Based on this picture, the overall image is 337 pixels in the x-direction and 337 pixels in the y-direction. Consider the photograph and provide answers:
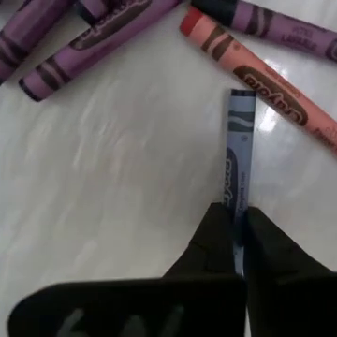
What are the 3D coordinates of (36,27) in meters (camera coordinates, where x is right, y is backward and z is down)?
(-0.036, -0.089, -0.039)

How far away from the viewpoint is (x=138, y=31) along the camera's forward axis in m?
0.093

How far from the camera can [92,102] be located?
0.104 m

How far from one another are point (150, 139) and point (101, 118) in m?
0.018

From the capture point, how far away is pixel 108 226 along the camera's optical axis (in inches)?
4.48

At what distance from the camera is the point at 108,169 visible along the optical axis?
0.356 ft

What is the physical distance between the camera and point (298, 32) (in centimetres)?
9.2

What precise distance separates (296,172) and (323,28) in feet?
0.166

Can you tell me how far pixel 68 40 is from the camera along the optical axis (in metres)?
0.097

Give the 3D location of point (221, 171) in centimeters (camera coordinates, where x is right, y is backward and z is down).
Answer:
(1.9, -10.9, 0.1)

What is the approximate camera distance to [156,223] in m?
0.113

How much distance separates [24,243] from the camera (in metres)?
0.114

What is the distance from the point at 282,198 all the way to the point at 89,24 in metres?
0.088

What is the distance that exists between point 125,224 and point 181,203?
2.2cm

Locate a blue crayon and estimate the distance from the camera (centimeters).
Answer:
[239,154], 10.0 centimeters
